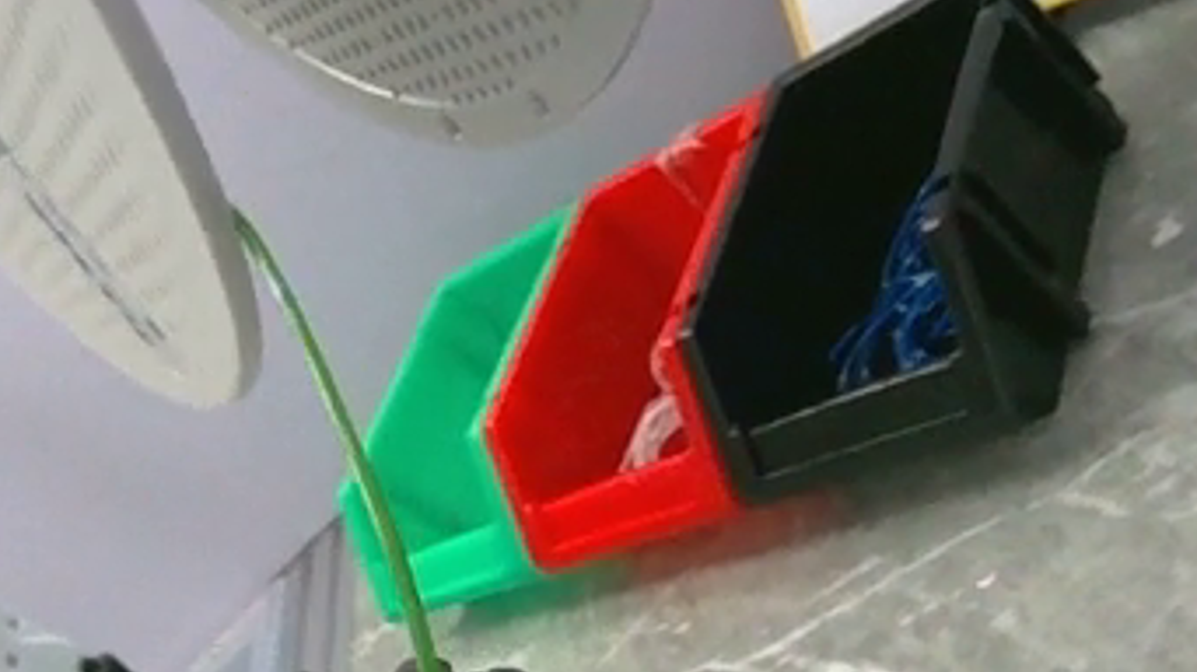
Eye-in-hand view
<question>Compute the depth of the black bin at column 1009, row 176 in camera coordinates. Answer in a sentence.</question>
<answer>The estimated depth of the black bin at column 1009, row 176 from the camera is 49.6 centimeters.</answer>
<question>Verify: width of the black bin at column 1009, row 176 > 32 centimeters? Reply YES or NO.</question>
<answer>NO.</answer>
